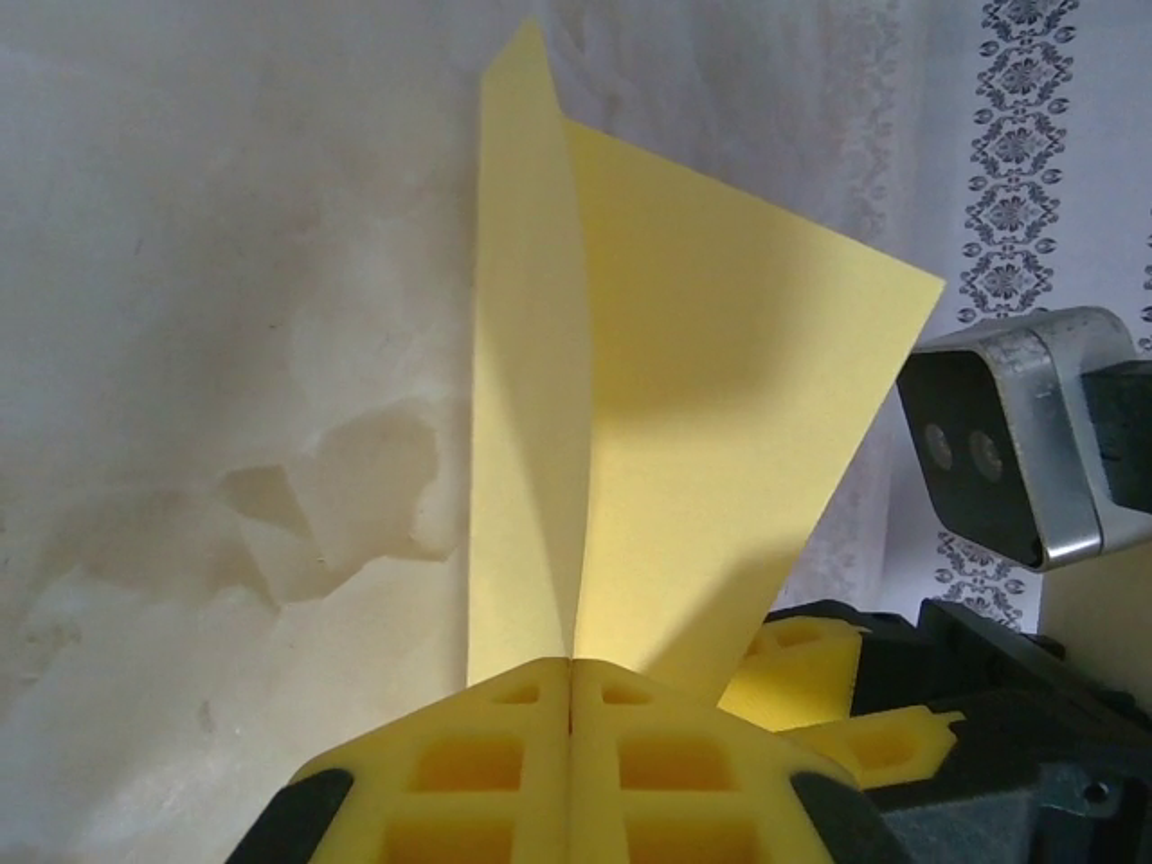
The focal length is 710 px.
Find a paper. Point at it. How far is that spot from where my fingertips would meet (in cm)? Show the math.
Where the fingertips would meet: pixel (570, 696), depth ≈ 9.4 cm
Paper: pixel (749, 333), depth ≈ 11.3 cm
Forward = object depth − fingertip depth = 11.3 − 9.4 = 1.9 cm
Right of the fingertips ≈ 2.9 cm
Down from the fingertips ≈ -5.1 cm
Straight-line distance = √(forward² + right² + down²) = √(1.9² + 2.9² + (-5.1)²) = 6.2 cm
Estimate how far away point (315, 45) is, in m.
0.10
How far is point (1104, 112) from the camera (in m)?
0.59
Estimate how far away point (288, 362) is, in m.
0.10
